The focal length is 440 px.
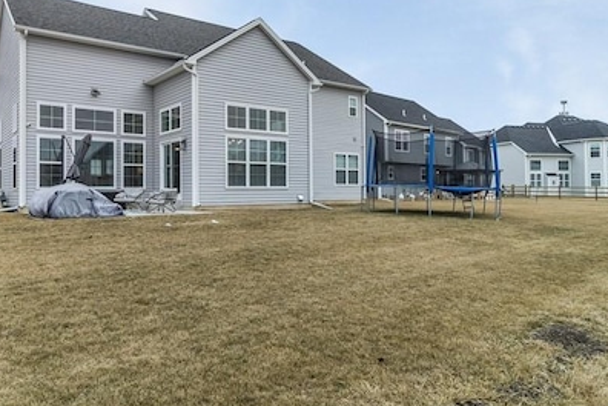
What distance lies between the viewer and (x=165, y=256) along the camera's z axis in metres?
6.80

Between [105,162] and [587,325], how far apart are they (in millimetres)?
14711

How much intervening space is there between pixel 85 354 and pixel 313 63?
19.9 metres

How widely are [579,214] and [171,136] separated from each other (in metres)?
14.7

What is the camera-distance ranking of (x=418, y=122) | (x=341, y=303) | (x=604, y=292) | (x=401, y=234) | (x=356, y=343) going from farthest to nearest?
(x=418, y=122), (x=401, y=234), (x=604, y=292), (x=341, y=303), (x=356, y=343)

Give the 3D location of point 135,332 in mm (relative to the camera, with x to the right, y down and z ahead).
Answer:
(-1482, 1120, 3815)

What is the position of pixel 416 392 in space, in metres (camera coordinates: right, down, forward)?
(0.70, 1.20, 3.03)

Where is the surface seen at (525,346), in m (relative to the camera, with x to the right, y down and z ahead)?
(1.81, 1.16, 3.96)

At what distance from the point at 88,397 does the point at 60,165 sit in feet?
44.5

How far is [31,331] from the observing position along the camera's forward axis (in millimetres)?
3741

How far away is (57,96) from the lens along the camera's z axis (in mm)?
13859

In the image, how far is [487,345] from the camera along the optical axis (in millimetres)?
3931

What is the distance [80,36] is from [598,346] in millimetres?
15748

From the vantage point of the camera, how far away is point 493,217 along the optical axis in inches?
564

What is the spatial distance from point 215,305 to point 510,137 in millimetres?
46918

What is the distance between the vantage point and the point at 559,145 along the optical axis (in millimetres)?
45700

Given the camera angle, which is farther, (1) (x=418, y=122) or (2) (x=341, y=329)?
(1) (x=418, y=122)

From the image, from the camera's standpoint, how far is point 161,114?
15.7 meters

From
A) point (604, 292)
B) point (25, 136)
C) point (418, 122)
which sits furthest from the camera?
point (418, 122)

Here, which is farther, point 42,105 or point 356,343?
point 42,105

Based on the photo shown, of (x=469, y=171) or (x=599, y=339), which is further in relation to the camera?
(x=469, y=171)

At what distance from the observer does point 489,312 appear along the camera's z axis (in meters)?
4.82

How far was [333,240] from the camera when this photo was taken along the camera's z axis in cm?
876
